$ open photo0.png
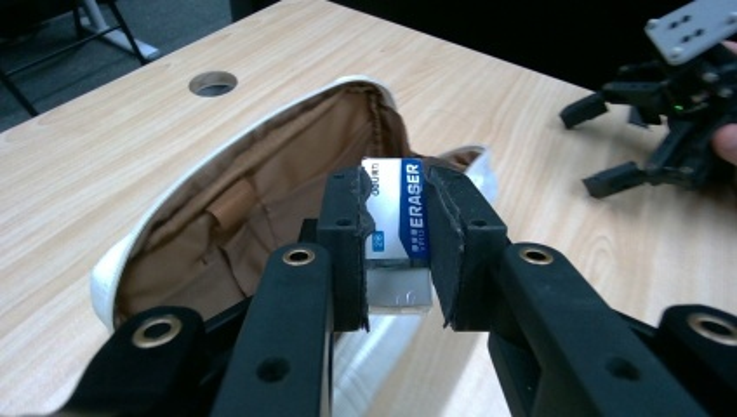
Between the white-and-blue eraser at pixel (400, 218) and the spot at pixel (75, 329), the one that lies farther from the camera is the spot at pixel (75, 329).
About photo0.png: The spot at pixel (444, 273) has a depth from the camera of 0.09 m.
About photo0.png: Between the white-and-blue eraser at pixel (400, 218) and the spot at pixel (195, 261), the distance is 0.12 m.
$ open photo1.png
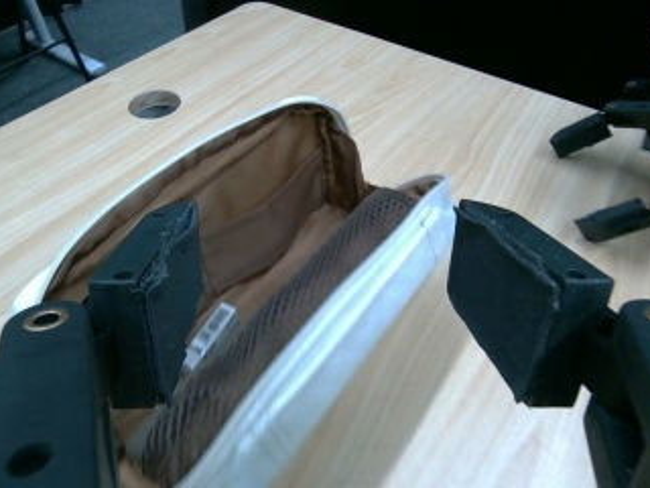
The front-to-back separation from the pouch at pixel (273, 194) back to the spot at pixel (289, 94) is 0.18 m.
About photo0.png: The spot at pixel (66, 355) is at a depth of 0.22 m.
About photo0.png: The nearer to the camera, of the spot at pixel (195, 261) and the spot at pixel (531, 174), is the spot at pixel (195, 261).
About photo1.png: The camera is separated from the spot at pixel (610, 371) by 0.07 m.
